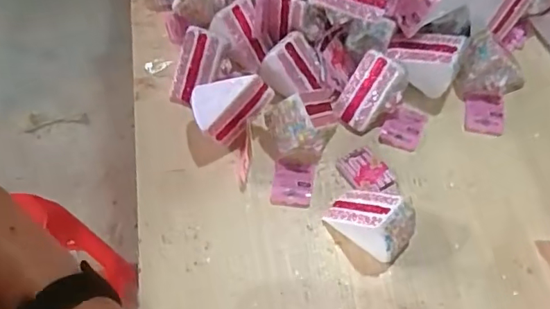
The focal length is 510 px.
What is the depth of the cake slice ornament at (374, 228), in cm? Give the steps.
Edges: (338, 197), (408, 244)
Real size ≈ 9.0 cm
Size in pixels = √((408 − 338)² + (244 − 197)²) = 84 px
Distance = focal length × real size ÷ size in pixels = 510 × 9.0 ÷ 84 = 54.6 cm
